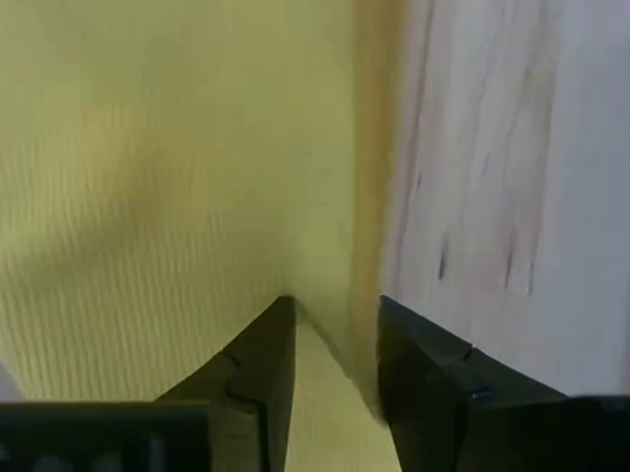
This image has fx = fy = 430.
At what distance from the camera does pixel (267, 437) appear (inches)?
around 2.4 in
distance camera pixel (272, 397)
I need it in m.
around 0.064 m
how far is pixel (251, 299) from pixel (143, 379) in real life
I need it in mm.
around 38 mm
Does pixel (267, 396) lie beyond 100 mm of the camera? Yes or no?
no
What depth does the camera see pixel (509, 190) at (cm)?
around 16.1 cm
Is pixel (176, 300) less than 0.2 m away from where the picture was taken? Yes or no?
yes
